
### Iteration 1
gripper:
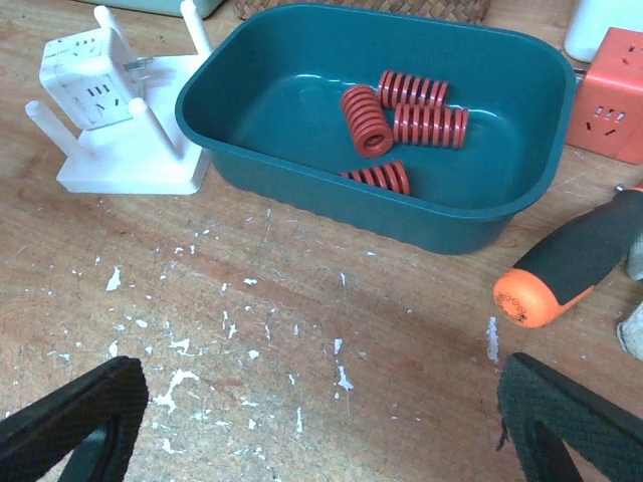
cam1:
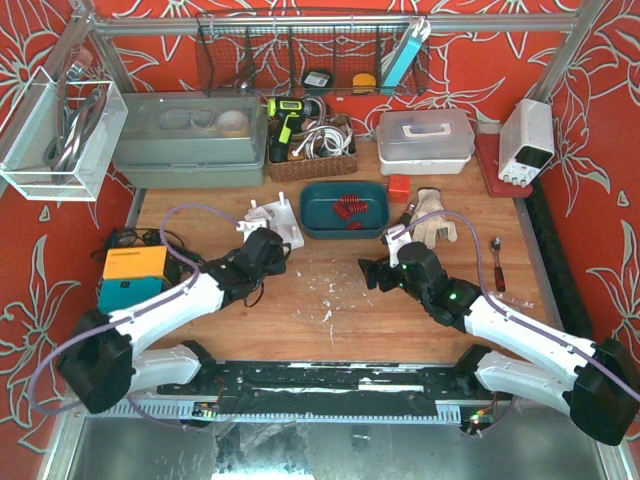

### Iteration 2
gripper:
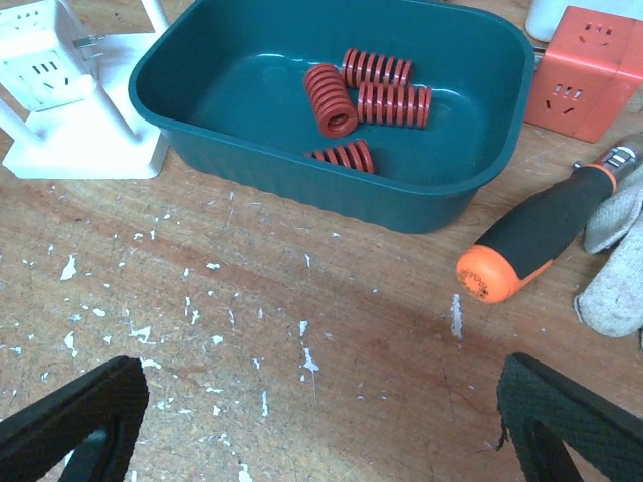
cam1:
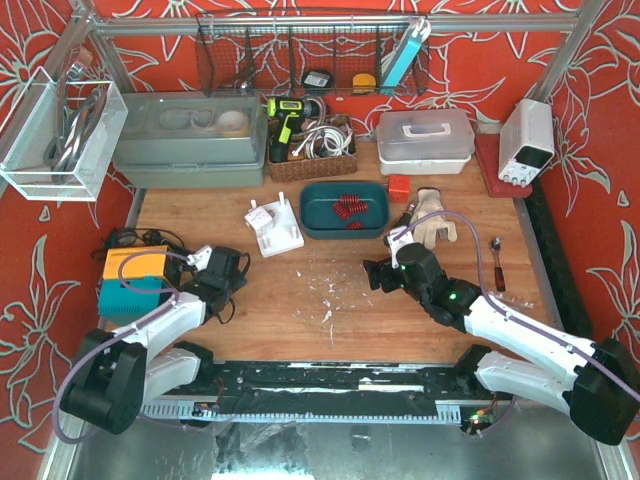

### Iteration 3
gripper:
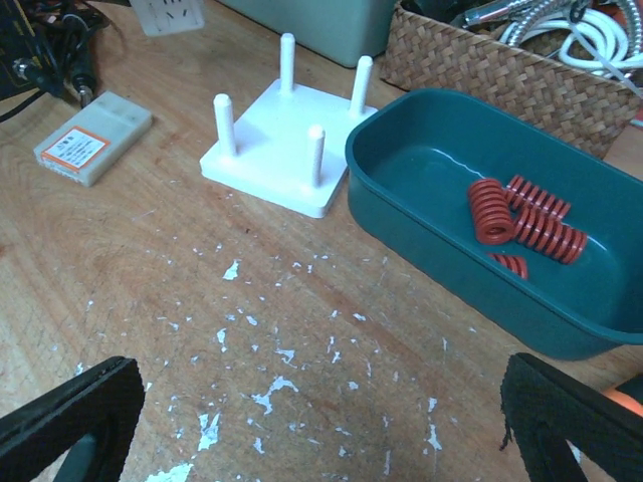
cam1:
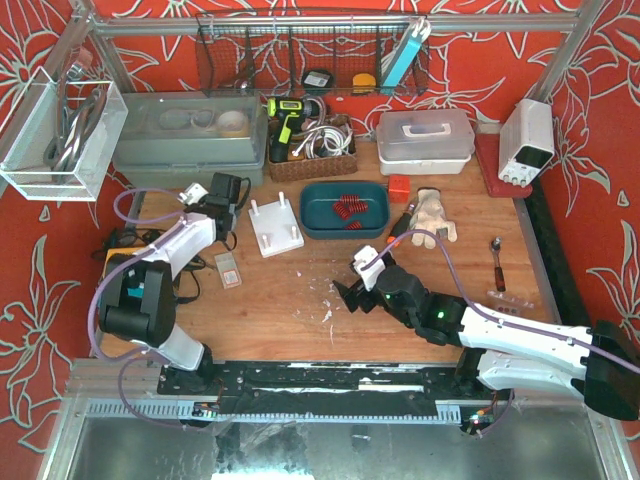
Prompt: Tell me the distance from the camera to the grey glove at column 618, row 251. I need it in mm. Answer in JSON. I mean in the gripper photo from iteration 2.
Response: {"result_mm": 215}

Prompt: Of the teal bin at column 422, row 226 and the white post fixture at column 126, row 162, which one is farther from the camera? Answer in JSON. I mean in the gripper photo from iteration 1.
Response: {"result": "white post fixture"}

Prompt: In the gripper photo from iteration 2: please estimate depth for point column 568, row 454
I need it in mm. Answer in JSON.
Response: {"result_mm": 79}

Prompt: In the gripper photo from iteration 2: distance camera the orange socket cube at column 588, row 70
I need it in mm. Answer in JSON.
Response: {"result_mm": 243}

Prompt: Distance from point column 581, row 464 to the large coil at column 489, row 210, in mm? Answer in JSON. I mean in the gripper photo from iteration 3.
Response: {"result_mm": 182}

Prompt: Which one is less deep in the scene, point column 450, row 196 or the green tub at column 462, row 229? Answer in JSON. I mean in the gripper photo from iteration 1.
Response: {"result": "green tub at column 462, row 229"}

